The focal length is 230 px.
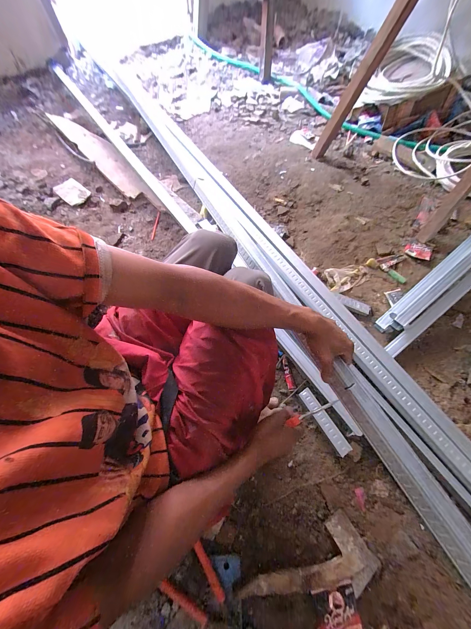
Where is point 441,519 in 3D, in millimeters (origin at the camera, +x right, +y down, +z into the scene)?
(283, 284, 311)

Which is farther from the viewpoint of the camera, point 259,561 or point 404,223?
point 404,223

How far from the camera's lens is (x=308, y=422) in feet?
2.063

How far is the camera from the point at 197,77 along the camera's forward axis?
134.1cm

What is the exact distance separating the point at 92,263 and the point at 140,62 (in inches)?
81.00

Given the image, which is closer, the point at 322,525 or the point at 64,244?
the point at 64,244

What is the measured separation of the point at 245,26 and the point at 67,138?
1227 mm

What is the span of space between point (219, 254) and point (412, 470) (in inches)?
18.74

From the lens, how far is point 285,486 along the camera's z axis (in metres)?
0.557

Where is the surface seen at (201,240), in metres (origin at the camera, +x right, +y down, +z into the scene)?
(-0.068, -0.138, 0.452)

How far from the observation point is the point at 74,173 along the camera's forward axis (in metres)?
1.046

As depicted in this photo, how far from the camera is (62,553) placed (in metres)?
0.143

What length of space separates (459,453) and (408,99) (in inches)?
56.57

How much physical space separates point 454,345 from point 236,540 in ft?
2.785

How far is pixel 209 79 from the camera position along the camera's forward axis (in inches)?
53.81

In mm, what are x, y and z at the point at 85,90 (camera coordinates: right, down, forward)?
(-805, -1184, 1282)

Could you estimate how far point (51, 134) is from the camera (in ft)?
3.729

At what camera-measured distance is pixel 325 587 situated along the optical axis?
44.6 cm

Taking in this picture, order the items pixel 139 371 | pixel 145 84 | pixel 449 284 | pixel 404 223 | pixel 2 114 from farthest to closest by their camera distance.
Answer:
1. pixel 145 84
2. pixel 2 114
3. pixel 404 223
4. pixel 449 284
5. pixel 139 371

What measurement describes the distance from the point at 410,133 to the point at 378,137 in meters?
0.150

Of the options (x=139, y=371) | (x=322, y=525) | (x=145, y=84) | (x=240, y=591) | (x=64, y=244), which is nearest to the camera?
(x=64, y=244)

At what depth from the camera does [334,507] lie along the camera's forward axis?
0.533 metres
